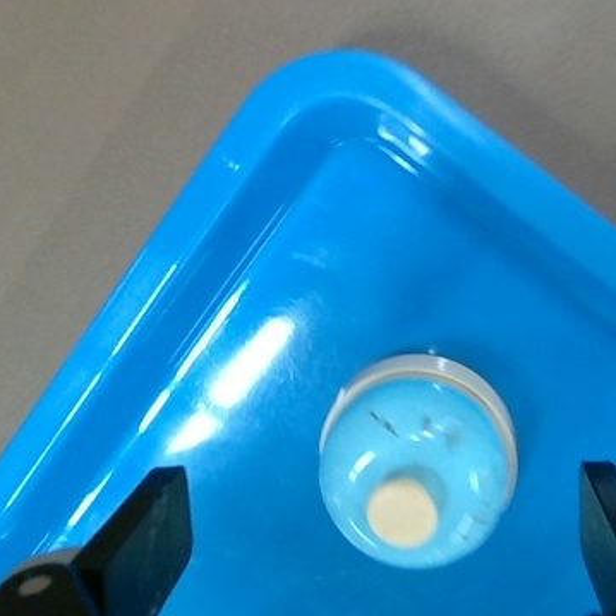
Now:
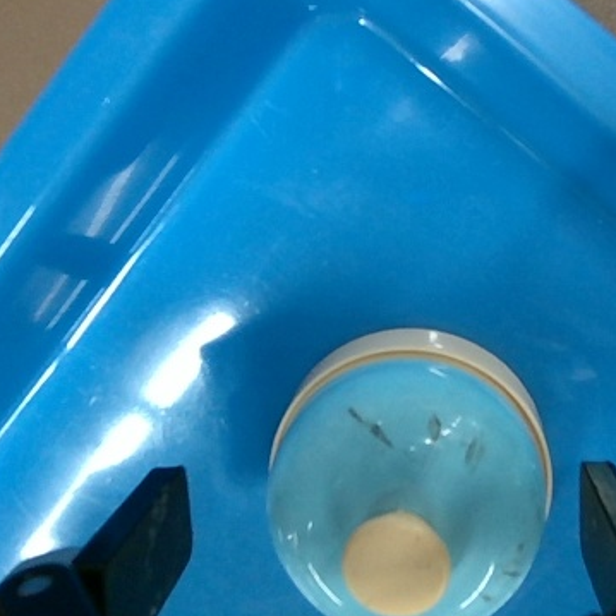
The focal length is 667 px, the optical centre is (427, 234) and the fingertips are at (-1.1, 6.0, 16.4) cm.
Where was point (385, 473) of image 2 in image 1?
[394, 454]
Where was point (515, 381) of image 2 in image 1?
[490, 390]
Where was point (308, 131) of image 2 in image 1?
[338, 218]
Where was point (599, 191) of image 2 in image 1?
[540, 260]
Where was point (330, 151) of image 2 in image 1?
[353, 232]
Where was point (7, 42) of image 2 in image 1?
[135, 160]
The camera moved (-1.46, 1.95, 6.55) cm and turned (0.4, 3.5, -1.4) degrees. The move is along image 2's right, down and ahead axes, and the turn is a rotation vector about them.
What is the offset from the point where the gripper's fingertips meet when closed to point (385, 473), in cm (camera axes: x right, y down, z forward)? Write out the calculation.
In image 1: (394, 454)
Lens distortion: small
With the camera's turn undone = (394, 454) rotated by (-0.4, -3.5, 1.4) degrees = (347, 459)
Parallax in x = 347 - 385 = -38 px
Pixels from centre = 347 - 427 = -80 px
Depth = (focal length * move right - pixels from centre * move ahead) / parallax = (667 * (-1.46) - (-80) * 6.55) / (-38) = (-973.82 - (-524)) / (-38) = -449.82 / (-38) = 11.8 cm
Right of the camera = (x - centre x) * depth / focal length = (385 - 427) * 11.8 / 667 = -0.7 cm
Down from the camera = (y - centre y) * depth / focal length = (473 - 234) * 11.8 / 667 = 4.2 cm
Offset = (right, down, depth) - fingertips = (-0.7, 4.2, 11.8) - (-1.1, 6.0, 16.4) = (0.4, -1.8, -4.6) cm
Would the fingertips close on that exact spot? no
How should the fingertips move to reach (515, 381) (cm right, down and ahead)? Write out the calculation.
In image 1: (490, 390)
Lens distortion: small
With the camera's turn undone = (490, 390) rotated by (-0.4, -3.5, 1.4) degrees = (445, 395)
Parallax in x = 445 - 515 = -70 px
Pixels from centre = 445 - 427 = 18 px
Depth = (focal length * move right - pixels from centre * move ahead) / parallax = (667 * (-1.46) - 18 * 6.55) / (-70) = (-973.82 - 117.9) / (-70) = -1091.72 / (-70) = 15.6 cm
Right of the camera = (x - centre x) * depth / focal length = (515 - 427) * 15.6 / 667 = 2.1 cm
Down from the camera = (y - centre y) * depth / focal length = (381 - 234) * 15.6 / 667 = 3.4 cm
Offset = (right, down, depth) - fingertips = (2.1, 3.4, 15.6) - (-1.1, 6.0, 16.4) = (3.2, -2.6, -0.8) cm
Would the fingertips close on that exact spot? no
